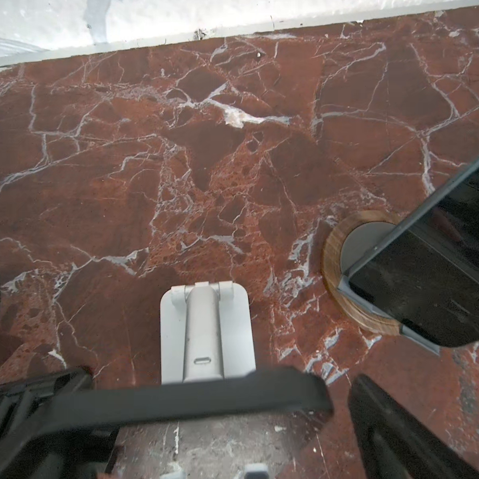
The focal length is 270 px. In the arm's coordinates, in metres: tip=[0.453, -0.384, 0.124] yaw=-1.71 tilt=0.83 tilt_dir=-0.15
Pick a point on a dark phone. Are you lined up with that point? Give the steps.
Dark phone: at (172, 398)
Going straight down, the gripper lands at: (219, 393)
Gap right in the image: about -0.011 m
Gap up in the image: about 0.005 m
Image right, in the arm's axes = (cos(yaw), sin(yaw)) = (cos(-1.71), sin(-1.71)) = (-0.139, -0.990)
Image up, in the arm's axes = (-sin(yaw), cos(yaw)) = (0.990, -0.139)
Move = gap right * image right + gap up * image up = -0.011 * (-0.139, -0.990) + 0.005 * (0.990, -0.139) = (0.006, 0.010) m
Goal = tip + move = (0.453, -0.384) + (0.006, 0.010) = (0.459, -0.374) m
Length of the move = sqrt(0.006^2 + 0.010^2) = 0.012 m
Lined up (within 0.02 m)? 0.012 < 0.02, so yes
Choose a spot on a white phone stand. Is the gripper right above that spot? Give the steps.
White phone stand: at (208, 332)
Going straight down, the gripper lands at: (219, 393)
Gap right in the image: about -0.005 m
Gap up in the image: about 0.023 m
Image right, in the arm's axes = (cos(yaw), sin(yaw)) = (cos(-1.71), sin(-1.71)) = (-0.139, -0.990)
Image up, in the arm's axes = (-sin(yaw), cos(yaw)) = (0.990, -0.139)
Move = gap right * image right + gap up * image up = -0.005 * (-0.139, -0.990) + 0.023 * (0.990, -0.139) = (0.023, 0.002) m
Goal = tip + move = (0.453, -0.384) + (0.023, 0.002) = (0.476, -0.382) m
Length of the move = sqrt(0.023^2 + 0.002^2) = 0.023 m
Lined up (within 0.02 m)? 0.023 >= 0.02, so no
